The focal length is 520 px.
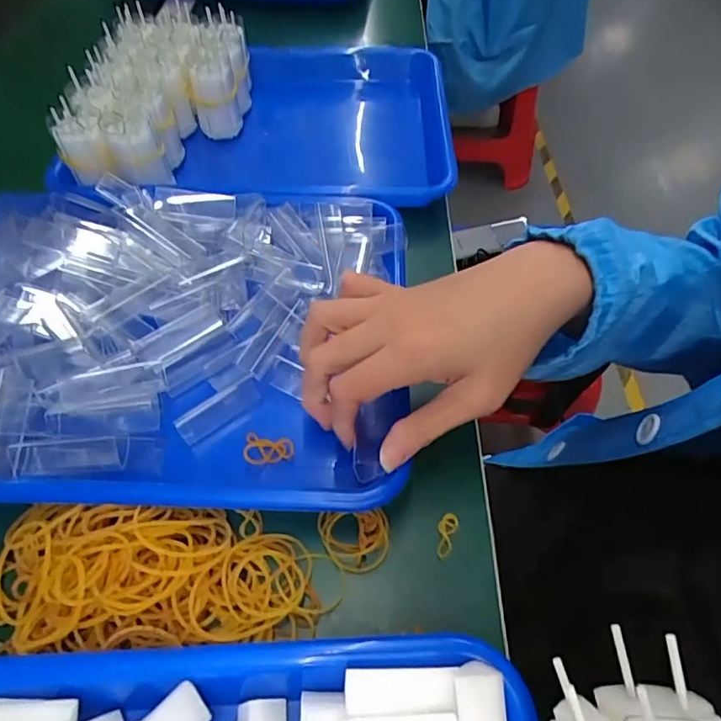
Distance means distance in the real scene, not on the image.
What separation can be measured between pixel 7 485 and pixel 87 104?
0.301 metres

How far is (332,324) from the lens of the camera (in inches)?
10.77

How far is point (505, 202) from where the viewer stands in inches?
65.75

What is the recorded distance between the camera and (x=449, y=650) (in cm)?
20.9

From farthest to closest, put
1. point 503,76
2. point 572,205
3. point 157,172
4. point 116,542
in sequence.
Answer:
1. point 572,205
2. point 503,76
3. point 157,172
4. point 116,542

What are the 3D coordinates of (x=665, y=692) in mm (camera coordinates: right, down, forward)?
(91, 99, 150)

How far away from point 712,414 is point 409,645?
188 mm

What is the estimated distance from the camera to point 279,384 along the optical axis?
0.323m

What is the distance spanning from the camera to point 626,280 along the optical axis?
0.840 ft

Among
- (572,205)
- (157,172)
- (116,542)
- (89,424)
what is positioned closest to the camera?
(116,542)

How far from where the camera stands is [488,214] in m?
1.660

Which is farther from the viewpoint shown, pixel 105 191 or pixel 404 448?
pixel 105 191

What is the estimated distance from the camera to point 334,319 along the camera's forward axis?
273 millimetres

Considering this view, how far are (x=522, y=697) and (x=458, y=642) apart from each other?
30mm

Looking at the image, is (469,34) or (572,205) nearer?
(469,34)

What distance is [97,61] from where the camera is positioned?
1.476 feet

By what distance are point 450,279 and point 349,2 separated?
1.774 feet

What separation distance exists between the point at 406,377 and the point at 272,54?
1.418ft

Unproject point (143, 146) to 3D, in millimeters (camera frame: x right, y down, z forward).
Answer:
(-162, -159, 395)

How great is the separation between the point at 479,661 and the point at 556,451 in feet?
0.766

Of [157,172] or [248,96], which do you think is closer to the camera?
[157,172]

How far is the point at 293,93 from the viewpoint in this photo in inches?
21.52

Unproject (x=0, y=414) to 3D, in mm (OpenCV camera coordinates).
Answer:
(-198, 30, 283)
